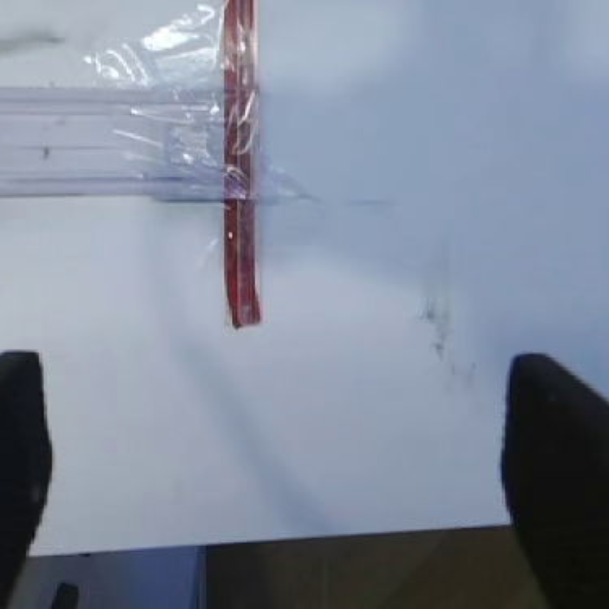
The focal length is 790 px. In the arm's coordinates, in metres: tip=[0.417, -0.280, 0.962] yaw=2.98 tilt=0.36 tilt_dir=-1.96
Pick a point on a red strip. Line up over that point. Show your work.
Red strip: at (237, 73)
Going straight down, the gripper lands at: (234, 276)
Error right in the picture ~ 0.001 m
Error up in the picture ~ 0.070 m
Picture right, in the arm's axes = (cos(yaw), sin(yaw)) = (cos(2.98), sin(2.98)) = (-0.987, 0.161)
Picture up, in the arm's axes = (-sin(yaw), cos(yaw)) = (-0.161, -0.987)
Move = error right * picture right + error up * picture up = 0.001 * (-0.987, 0.161) + 0.070 * (-0.161, -0.987) = (-0.012, -0.069) m
New position = tip + move = (0.417, -0.280) + (-0.012, -0.069) = (0.405, -0.349) m
Distance to move = sqrt((-0.012)**2 + (-0.069)**2) = 0.070 m
Lined up to begin with (within 0.02 m)? 0.070 >= 0.02, so no
